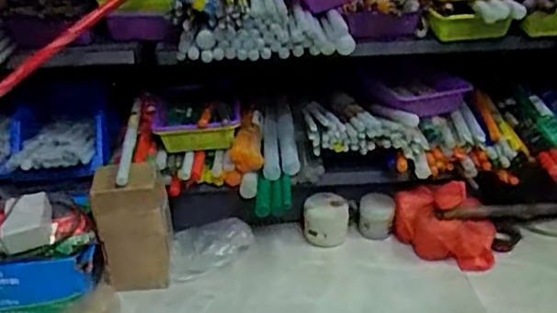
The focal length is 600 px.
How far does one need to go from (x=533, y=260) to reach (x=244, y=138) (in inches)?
26.47

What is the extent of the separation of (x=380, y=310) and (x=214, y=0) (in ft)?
2.168

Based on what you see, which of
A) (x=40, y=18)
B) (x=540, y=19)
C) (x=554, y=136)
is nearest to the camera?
(x=40, y=18)

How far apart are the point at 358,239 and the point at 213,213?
33.4 centimetres

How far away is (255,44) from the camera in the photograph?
3.665 ft

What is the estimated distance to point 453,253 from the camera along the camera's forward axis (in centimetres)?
125.2

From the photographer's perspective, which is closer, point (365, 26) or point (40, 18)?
point (40, 18)

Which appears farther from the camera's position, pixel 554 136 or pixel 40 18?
pixel 554 136

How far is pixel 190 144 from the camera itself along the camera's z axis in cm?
130.2

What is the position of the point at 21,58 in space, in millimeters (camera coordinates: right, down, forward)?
(-462, -176, 1070)

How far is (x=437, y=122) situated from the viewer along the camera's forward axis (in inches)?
50.72

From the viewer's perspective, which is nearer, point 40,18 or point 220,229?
point 40,18

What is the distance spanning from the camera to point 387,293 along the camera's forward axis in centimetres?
118.9

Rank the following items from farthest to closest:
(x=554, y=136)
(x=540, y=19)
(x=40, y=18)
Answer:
(x=554, y=136) → (x=540, y=19) → (x=40, y=18)

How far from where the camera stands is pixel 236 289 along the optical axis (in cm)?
124.1

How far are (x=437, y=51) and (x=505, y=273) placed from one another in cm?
48.6

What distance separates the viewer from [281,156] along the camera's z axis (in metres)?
1.271

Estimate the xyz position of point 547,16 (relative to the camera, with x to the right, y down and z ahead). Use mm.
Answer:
(513, -267, 1135)

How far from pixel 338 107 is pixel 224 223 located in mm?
363

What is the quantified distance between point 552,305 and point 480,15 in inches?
23.26

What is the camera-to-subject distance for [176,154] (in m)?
1.323

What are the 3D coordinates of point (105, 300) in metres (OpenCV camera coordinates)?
(-0.338, 0.281, 1.163)

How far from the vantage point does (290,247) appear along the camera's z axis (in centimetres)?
132.9
